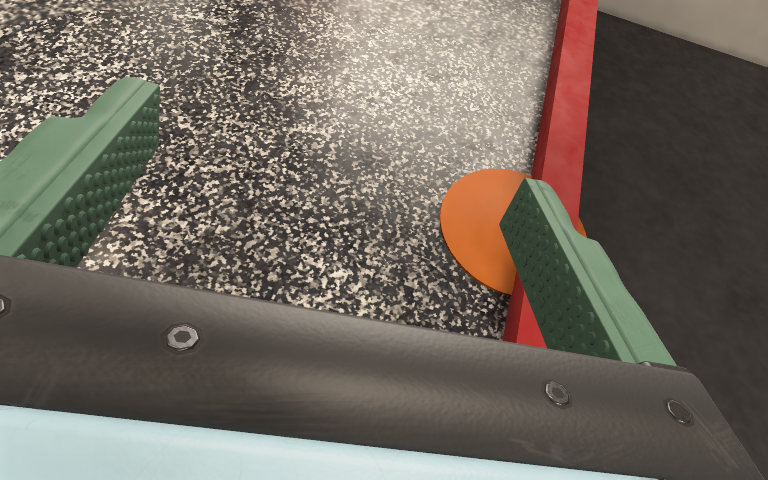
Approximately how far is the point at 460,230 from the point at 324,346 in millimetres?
529

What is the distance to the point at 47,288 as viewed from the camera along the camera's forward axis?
5.7 centimetres

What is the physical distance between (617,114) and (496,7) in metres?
1.43

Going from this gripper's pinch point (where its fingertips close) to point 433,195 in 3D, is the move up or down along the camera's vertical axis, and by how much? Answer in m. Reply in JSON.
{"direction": "up", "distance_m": 0.032}

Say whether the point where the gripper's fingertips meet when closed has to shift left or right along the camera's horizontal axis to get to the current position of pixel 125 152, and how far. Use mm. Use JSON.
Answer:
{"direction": "left", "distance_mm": 51}

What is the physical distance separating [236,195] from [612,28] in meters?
2.48

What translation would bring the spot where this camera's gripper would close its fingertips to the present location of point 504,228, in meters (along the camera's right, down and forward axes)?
(0.051, 0.020, 0.011)

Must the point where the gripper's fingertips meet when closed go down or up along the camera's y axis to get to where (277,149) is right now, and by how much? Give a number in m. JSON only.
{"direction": "up", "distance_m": 0.090}

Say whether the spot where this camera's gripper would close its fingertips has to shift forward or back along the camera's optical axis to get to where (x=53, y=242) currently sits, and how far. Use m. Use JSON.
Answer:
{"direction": "back", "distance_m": 0.062}

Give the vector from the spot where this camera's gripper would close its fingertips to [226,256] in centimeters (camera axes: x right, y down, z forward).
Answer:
(-15.8, 4.2, 36.8)

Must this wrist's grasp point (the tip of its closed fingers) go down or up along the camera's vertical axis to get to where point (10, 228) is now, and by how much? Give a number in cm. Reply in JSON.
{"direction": "down", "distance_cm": 2.2}

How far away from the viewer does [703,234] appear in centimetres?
176.5

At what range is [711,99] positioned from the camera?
2.23m

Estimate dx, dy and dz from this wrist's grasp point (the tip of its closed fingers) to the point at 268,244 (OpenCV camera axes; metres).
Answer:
(-0.117, 0.029, 0.385)

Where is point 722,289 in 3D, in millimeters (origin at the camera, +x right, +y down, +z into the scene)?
(1148, 168, 1643)

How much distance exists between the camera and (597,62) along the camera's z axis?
2235 millimetres

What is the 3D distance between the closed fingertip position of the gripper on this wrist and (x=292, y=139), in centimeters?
49.5

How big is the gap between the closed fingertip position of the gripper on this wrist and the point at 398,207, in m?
0.44

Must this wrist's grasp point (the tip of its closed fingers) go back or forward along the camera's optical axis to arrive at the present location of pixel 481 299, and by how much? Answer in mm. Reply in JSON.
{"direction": "forward", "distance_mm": 392}

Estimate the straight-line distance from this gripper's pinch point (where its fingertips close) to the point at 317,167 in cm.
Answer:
46.4
